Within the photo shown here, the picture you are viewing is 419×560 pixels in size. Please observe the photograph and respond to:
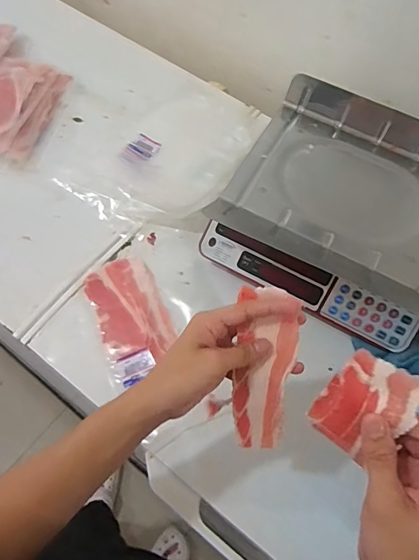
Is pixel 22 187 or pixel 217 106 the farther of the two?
pixel 217 106

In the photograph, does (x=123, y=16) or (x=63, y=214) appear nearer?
(x=63, y=214)

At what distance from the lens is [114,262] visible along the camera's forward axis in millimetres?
700

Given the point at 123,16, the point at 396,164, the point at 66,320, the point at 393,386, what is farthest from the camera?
the point at 123,16

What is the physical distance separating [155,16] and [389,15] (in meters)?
0.58

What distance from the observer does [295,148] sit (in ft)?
2.32

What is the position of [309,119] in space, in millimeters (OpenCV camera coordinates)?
(173, -279, 733)

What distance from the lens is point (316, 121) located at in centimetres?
73.1

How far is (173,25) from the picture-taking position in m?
0.99

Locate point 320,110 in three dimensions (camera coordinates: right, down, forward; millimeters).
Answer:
(193, -295, 735)

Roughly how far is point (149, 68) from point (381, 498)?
89.4cm

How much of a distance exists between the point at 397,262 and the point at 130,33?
890 mm

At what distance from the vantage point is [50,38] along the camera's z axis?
94.2 centimetres

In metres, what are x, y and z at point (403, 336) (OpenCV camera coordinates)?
(0.283, 0.082, 0.631)

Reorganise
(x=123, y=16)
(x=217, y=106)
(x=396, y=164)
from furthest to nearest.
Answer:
(x=123, y=16) > (x=217, y=106) > (x=396, y=164)

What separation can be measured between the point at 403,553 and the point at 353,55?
75.5cm

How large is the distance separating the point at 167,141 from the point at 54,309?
0.40m

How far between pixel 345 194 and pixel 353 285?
0.15 m

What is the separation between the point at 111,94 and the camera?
88.1 cm

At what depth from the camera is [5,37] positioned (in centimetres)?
86.7

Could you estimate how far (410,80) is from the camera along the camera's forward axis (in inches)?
28.67

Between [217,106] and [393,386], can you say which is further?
[217,106]

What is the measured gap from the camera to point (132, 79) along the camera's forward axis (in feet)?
2.96
